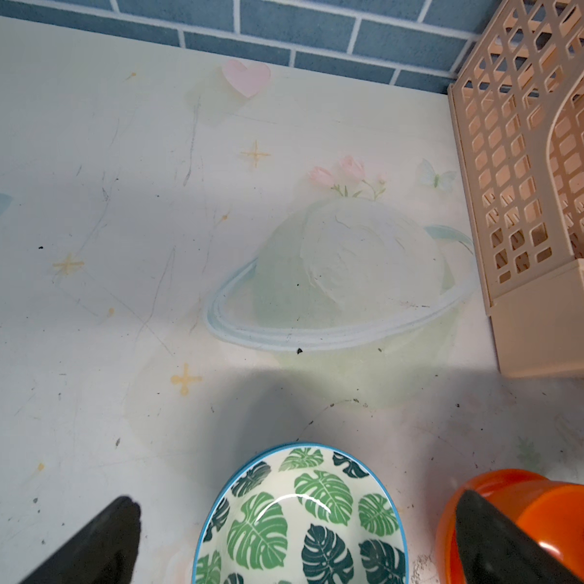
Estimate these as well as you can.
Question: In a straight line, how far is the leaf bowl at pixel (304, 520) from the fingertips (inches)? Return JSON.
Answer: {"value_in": 6.3}

